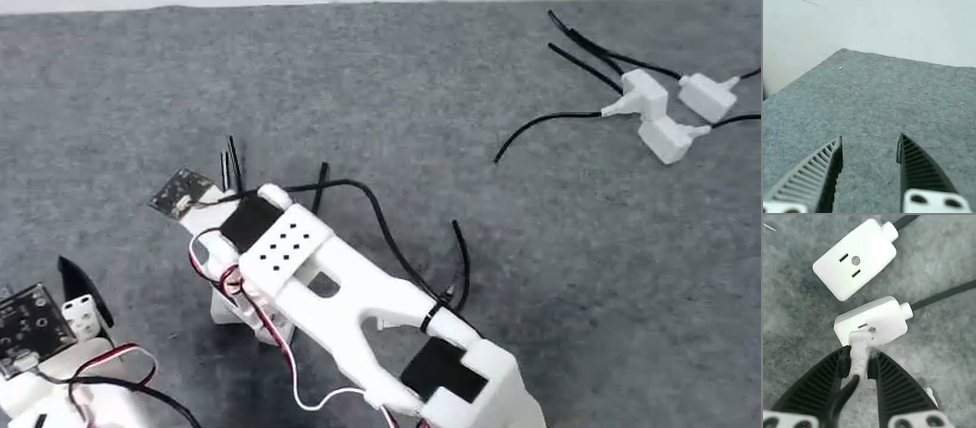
1. Need depth of the spot at pixel <844, 199> from the camera.
roughly 0.246 meters
2. Need depth of the spot at pixel <963, 112> from the camera.
roughly 0.343 meters
3. Need depth of the spot at pixel <881, 68> from the camera.
roughly 0.489 meters
4. Need depth of the spot at pixel <765, 35> from the camera.
roughly 0.783 meters
